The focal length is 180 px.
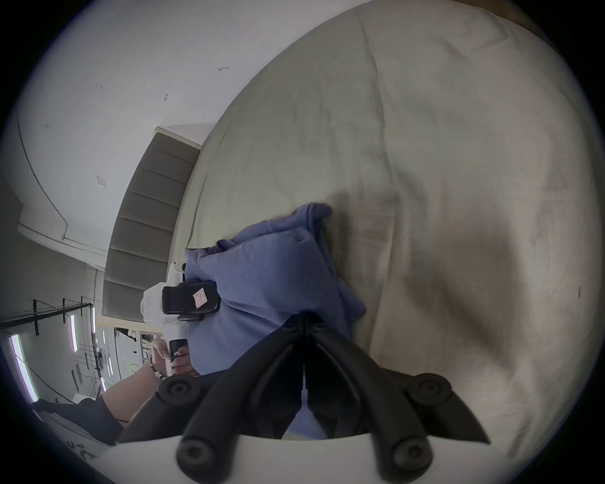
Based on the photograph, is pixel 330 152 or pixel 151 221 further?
pixel 151 221

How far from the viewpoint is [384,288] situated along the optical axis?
9.0 cm

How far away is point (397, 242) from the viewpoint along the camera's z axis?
9.0 centimetres

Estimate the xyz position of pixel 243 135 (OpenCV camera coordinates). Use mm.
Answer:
(-124, -225, 319)

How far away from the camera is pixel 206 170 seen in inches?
19.13

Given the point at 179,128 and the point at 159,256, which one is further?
the point at 179,128

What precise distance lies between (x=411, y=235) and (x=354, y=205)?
0.043 metres

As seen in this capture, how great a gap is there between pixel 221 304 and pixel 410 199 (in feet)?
0.623

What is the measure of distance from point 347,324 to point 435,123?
0.145 meters

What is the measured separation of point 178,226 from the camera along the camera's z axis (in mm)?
666

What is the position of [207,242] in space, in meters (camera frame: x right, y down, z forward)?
(-0.171, 0.000, 0.293)

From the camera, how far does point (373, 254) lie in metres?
0.099

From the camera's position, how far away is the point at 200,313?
0.180 m

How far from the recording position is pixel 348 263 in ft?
0.361

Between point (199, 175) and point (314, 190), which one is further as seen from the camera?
point (199, 175)

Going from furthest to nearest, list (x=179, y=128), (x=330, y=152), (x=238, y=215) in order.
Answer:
(x=179, y=128)
(x=238, y=215)
(x=330, y=152)

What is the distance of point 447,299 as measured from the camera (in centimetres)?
6.5

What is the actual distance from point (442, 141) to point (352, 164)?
0.067 meters

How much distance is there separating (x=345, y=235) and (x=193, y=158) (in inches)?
49.54

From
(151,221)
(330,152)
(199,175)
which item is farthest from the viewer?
(151,221)

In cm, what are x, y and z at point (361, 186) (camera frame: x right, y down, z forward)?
(4.0, -3.8, 11.2)

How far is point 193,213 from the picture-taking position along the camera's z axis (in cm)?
44.9

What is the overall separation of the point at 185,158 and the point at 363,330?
1290 millimetres
